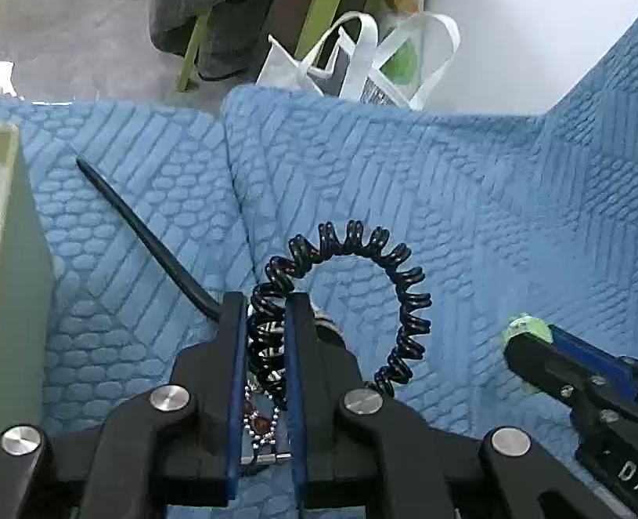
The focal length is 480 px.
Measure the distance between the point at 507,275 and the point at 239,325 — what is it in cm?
29.4

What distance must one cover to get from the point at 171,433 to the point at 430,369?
229 mm

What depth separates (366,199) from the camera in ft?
1.084

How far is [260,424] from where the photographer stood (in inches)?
8.83

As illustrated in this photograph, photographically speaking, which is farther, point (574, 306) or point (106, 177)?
point (574, 306)

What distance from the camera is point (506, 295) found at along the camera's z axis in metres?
0.340

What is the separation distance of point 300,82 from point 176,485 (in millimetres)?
584

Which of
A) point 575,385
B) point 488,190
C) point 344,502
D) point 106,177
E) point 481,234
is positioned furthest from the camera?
point 488,190

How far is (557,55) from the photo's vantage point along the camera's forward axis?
56.3 cm

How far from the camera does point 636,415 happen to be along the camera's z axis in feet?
0.425

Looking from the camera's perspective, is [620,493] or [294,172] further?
[294,172]

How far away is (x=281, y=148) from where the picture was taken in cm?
32.3

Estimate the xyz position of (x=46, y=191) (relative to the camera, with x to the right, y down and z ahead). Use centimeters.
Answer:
(-15.9, -3.6, 24.7)

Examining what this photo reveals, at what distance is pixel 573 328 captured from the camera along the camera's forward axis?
354 millimetres

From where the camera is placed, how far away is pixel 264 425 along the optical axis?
0.226 metres

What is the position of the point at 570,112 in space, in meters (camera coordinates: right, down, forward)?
(0.265, -0.140, 0.434)

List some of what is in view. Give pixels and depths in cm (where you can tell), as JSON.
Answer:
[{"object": "white tote bag", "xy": [362, 58], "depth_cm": 48.5}, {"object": "black spiral hair tie", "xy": [401, 281]}, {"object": "pale green box", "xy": [12, 215], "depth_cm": 13.1}]

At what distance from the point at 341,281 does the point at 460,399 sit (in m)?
0.105
